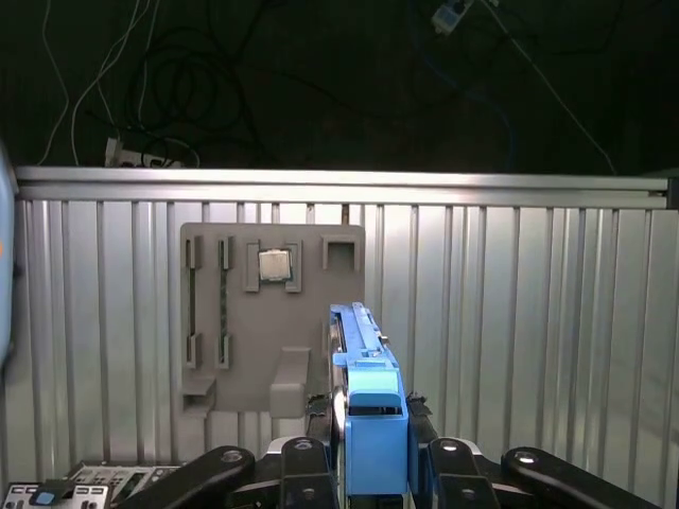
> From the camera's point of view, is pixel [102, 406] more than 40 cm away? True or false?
true
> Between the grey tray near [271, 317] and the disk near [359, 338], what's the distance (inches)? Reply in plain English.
The segment joining the grey tray near [271, 317] and the disk near [359, 338] has a length of 11.9 in.
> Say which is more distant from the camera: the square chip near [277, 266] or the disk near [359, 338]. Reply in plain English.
Between the square chip near [277, 266] and the disk near [359, 338], the one lying at greater depth is the square chip.
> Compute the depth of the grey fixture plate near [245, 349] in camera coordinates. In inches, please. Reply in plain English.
In this image, the depth of the grey fixture plate near [245, 349] is roughly 18.9 in.
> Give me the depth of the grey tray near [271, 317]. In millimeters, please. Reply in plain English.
The range from the camera to the grey tray near [271, 317] is 478 mm.
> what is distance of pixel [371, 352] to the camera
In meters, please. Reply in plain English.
The camera sees pixel [371, 352] at a depth of 0.169 m.
